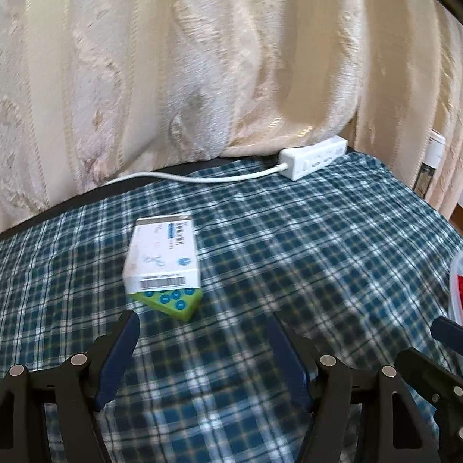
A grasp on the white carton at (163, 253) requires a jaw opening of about 62 millimeters.
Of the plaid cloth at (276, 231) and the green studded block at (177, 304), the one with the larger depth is the plaid cloth.
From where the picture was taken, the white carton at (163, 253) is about 200 millimeters away.
